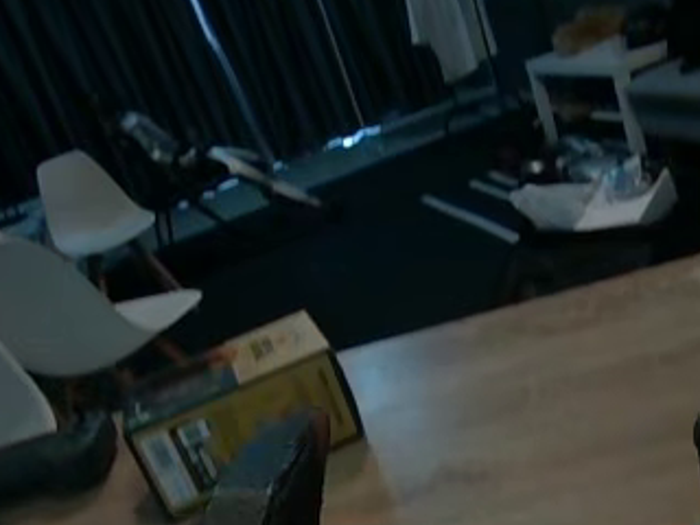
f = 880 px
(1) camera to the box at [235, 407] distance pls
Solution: 53.1 cm.
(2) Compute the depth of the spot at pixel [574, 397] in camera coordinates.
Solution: 50.9 cm.
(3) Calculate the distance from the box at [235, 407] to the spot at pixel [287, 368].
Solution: 3.9 cm.
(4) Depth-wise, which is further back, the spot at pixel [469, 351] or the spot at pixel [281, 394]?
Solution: The spot at pixel [469, 351].
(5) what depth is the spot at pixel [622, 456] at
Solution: 43.7 cm.
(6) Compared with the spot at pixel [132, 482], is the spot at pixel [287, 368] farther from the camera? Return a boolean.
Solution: False
